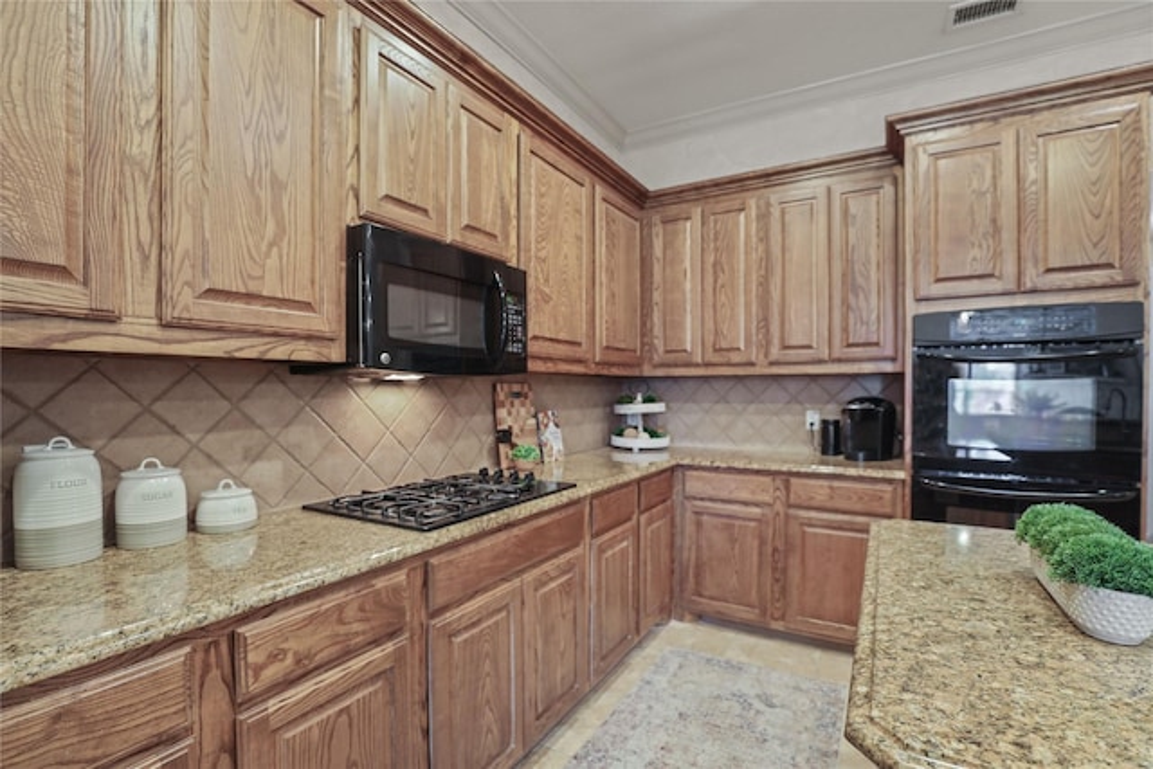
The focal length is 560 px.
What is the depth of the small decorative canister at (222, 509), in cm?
143.4
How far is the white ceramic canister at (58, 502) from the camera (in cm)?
113.7
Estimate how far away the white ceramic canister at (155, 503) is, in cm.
128.8
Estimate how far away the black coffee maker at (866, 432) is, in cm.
274.2
